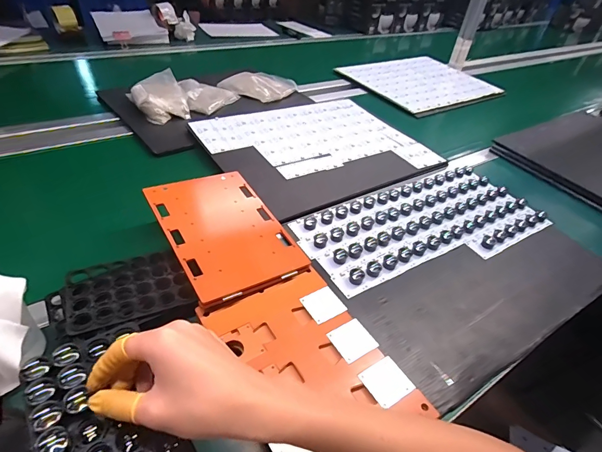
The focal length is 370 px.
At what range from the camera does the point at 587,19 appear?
81.69 inches

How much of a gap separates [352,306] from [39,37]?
1.28 m

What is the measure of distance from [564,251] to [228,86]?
0.87m

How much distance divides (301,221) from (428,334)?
0.877 feet

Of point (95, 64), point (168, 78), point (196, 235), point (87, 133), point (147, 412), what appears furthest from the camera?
point (95, 64)

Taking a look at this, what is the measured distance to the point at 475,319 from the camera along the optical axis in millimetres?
533

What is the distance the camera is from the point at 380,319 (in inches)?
19.99

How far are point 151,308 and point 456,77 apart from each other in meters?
1.30

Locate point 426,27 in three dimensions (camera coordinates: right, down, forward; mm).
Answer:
(615, -975, 1825)

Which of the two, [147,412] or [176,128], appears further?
[176,128]

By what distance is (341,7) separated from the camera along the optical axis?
1607 millimetres

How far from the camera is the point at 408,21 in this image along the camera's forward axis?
1757 mm

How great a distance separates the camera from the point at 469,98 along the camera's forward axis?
3.845 ft

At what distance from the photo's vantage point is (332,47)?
1.68 m

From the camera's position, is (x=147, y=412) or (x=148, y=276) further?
(x=148, y=276)

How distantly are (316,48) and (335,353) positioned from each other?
154.2 cm

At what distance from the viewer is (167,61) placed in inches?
52.12

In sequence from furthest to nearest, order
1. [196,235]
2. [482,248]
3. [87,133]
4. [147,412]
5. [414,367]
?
[87,133] → [482,248] → [196,235] → [414,367] → [147,412]

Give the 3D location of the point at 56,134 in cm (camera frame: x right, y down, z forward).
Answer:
(-51.4, -19.2, 78.2)

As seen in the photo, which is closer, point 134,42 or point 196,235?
point 196,235

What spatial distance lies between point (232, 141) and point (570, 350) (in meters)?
1.25

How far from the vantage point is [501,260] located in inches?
25.40

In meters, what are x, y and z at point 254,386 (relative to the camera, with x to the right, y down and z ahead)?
(-0.035, 0.121, 0.280)
